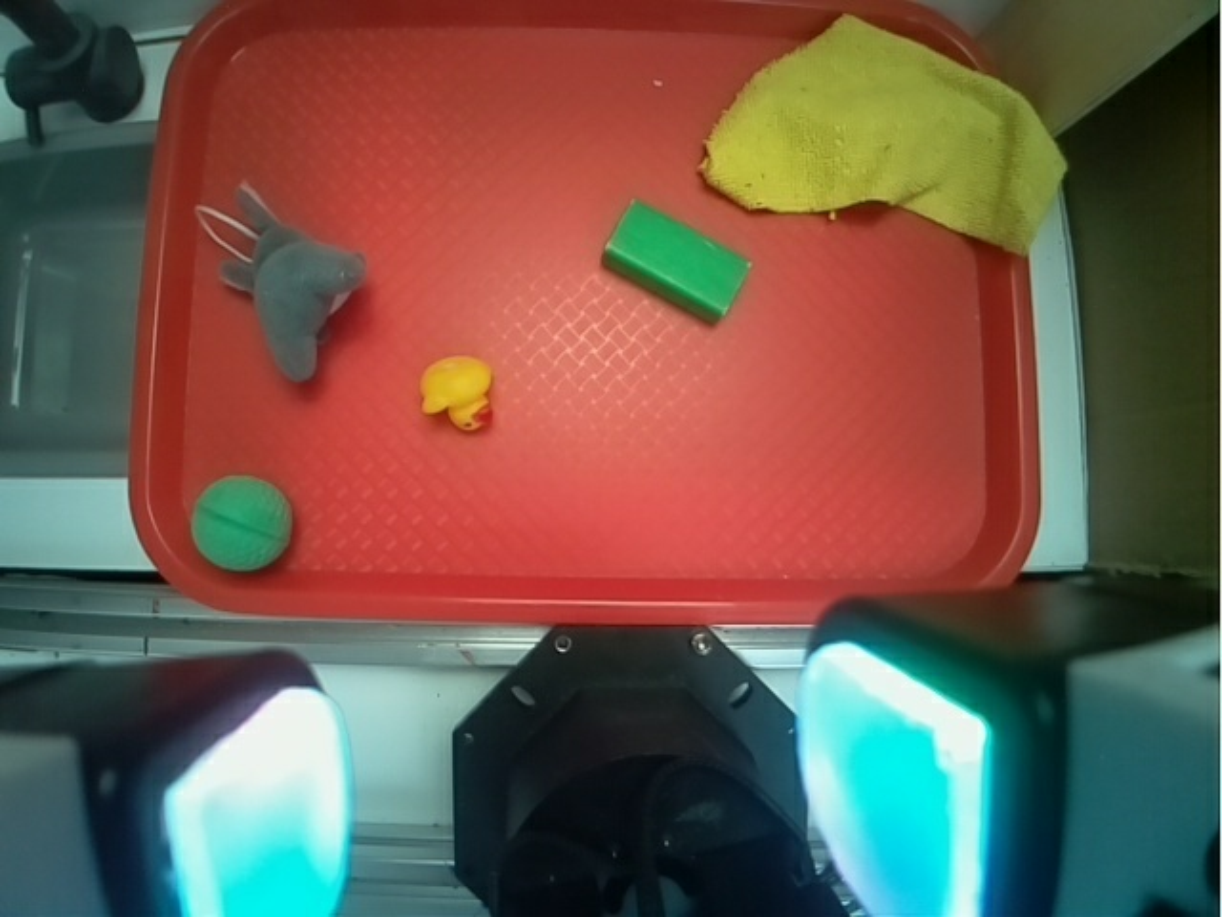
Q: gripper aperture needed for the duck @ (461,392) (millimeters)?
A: 28 millimeters
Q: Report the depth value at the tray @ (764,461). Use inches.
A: 11 inches
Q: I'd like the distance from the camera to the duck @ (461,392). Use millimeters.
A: 258 millimeters
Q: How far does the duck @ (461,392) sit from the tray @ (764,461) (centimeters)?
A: 14 centimeters
